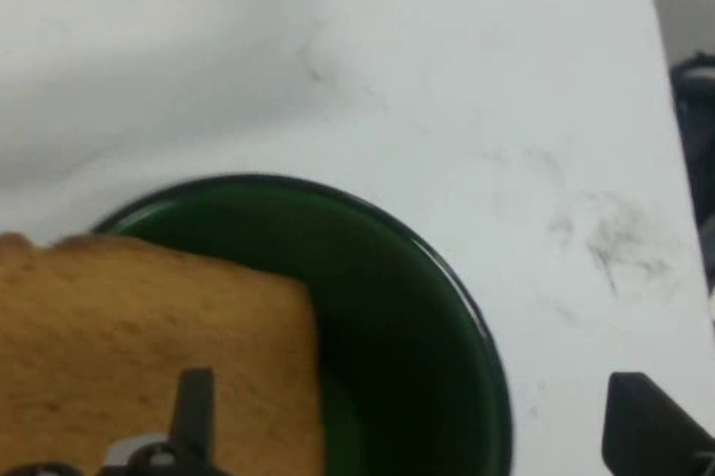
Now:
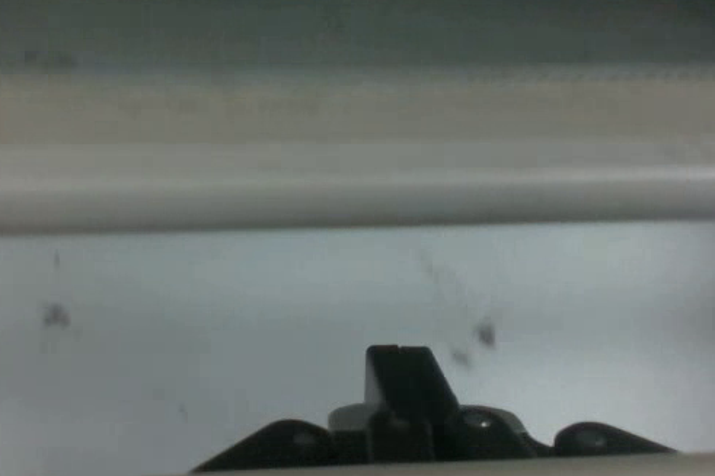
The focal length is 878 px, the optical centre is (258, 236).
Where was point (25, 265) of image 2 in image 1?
out of view
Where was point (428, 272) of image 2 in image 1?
out of view
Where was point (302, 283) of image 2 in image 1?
out of view
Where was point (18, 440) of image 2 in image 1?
out of view
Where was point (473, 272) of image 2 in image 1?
out of view
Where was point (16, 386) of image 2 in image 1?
out of view
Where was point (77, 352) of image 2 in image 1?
out of view
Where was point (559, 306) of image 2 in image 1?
out of view
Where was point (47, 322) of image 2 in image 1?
out of view
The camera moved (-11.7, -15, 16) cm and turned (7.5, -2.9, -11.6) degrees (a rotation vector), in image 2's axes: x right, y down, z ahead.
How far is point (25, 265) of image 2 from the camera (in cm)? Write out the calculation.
Match in image 1: out of view, so can't triangulate
Depth by eye ≈ 27.7 cm
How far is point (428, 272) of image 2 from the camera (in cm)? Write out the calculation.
Match in image 1: out of view, so can't triangulate
Depth by eye ≈ 28.3 cm
